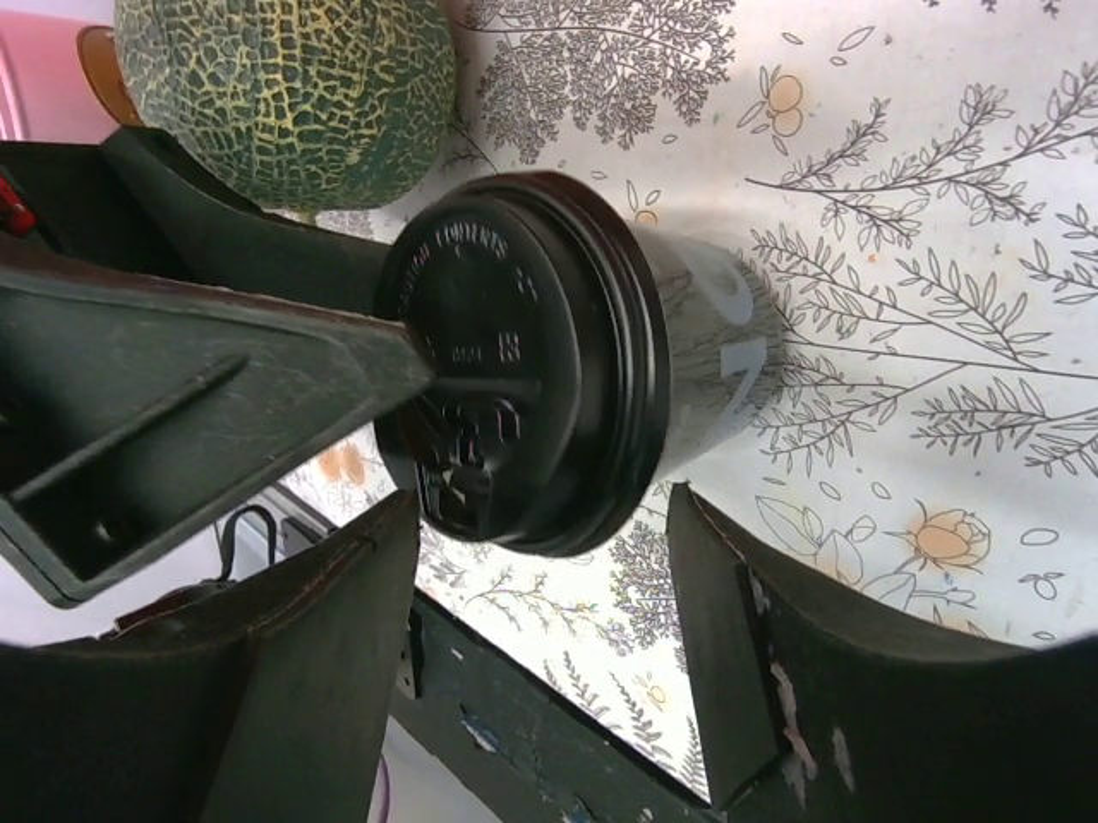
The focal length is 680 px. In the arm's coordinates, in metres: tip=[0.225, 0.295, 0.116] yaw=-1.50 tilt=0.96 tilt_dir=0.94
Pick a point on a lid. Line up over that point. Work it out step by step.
Lid: pixel (532, 444)
Spot straight below the gripper: (543, 505)
Gap right in the picture ≈ 0.004 m
Gap up in the picture ≈ 0.017 m
Picture right, in the arm's axes = (cos(yaw), sin(yaw)) = (cos(-1.50), sin(-1.50)) = (0.071, -0.997)
Picture up, in the arm's axes = (-sin(yaw), cos(yaw)) = (0.997, 0.071)
Move = gap right * picture right + gap up * picture up = 0.004 * (0.071, -0.997) + 0.017 * (0.997, 0.071) = (0.017, -0.003) m
Target = tip + move = (0.225, 0.295) + (0.017, -0.003) = (0.242, 0.292) m
Length of the move = sqrt(0.017^2 + (-0.003)^2) = 0.017 m
Already lined up (within 0.02 m)? 0.017 < 0.02, so yes
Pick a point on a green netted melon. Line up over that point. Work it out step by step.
Green netted melon: pixel (314, 103)
Spot straight below the gripper: (543, 505)
Gap right in the picture ≈ -0.127 m
Gap up in the picture ≈ 0.094 m
Picture right, in the arm's axes = (cos(yaw), sin(yaw)) = (cos(-1.50), sin(-1.50)) = (0.071, -0.997)
Picture up, in the arm's axes = (-sin(yaw), cos(yaw)) = (0.997, 0.071)
Move = gap right * picture right + gap up * picture up = -0.127 * (0.071, -0.997) + 0.094 * (0.997, 0.071) = (0.085, 0.133) m
Target = tip + move = (0.225, 0.295) + (0.085, 0.133) = (0.310, 0.428) m
Length of the move = sqrt(0.085^2 + 0.133^2) = 0.158 m
Already lined up (within 0.02 m)? 0.158 >= 0.02, so no
